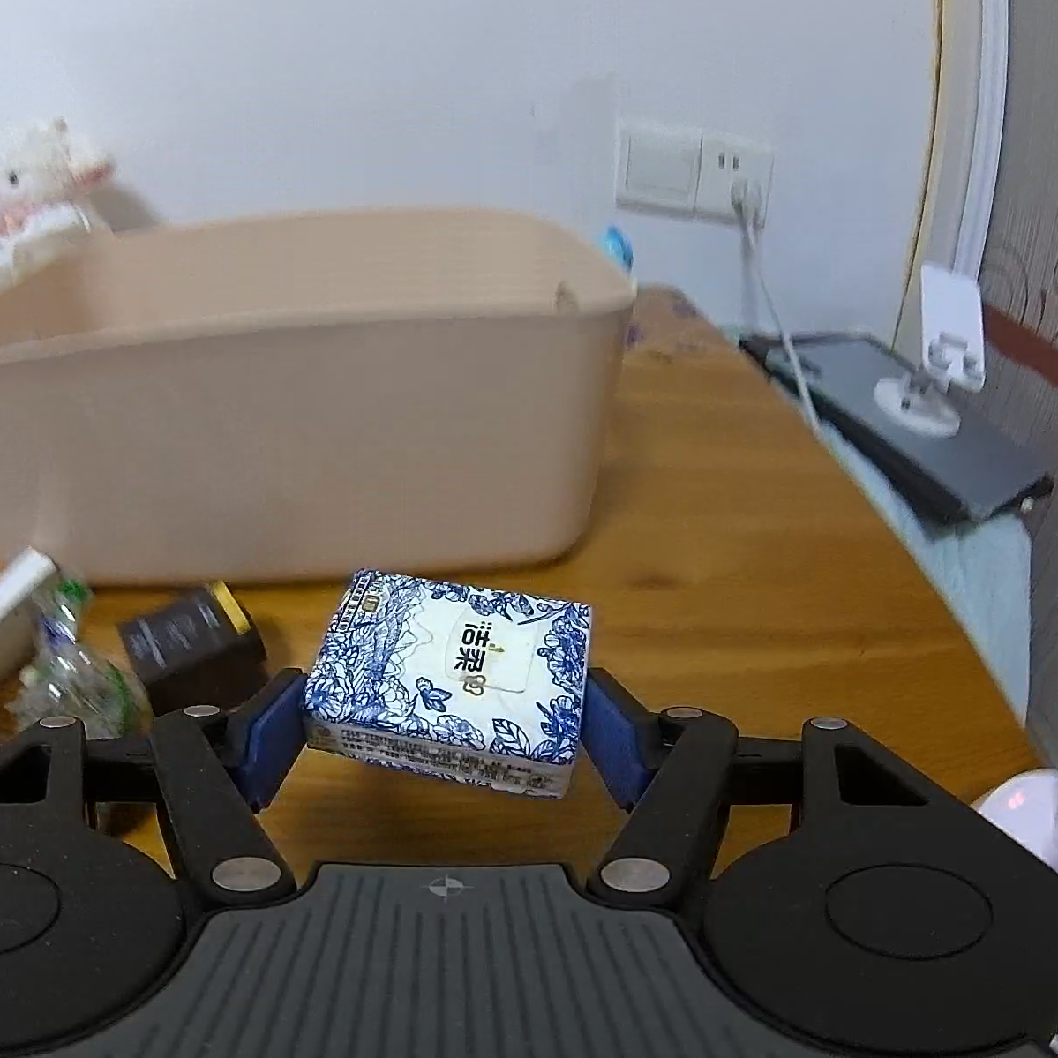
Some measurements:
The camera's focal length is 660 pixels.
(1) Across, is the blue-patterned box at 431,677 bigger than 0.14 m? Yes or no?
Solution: No.
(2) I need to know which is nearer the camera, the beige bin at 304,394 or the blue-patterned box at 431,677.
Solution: The blue-patterned box.
